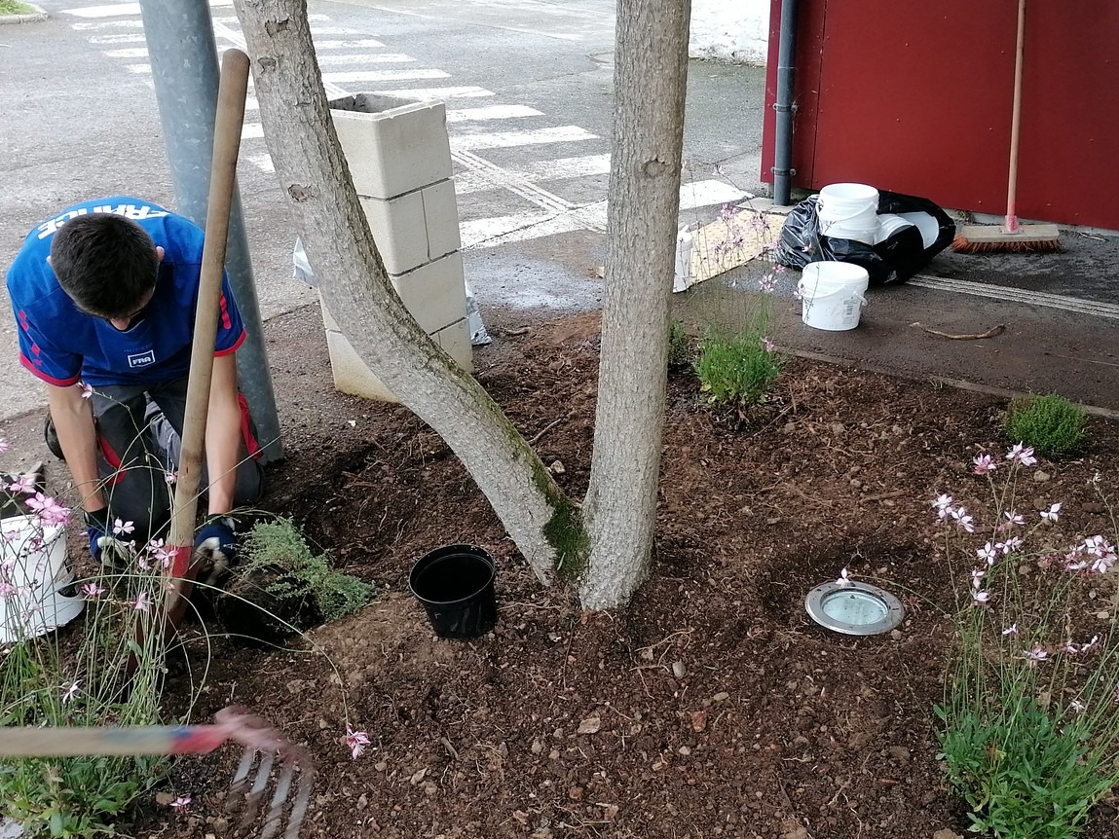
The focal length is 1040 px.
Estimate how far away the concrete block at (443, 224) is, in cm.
435.2
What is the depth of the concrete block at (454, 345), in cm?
465.2
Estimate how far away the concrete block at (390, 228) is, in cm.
414.1
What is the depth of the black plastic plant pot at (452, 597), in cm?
308.4
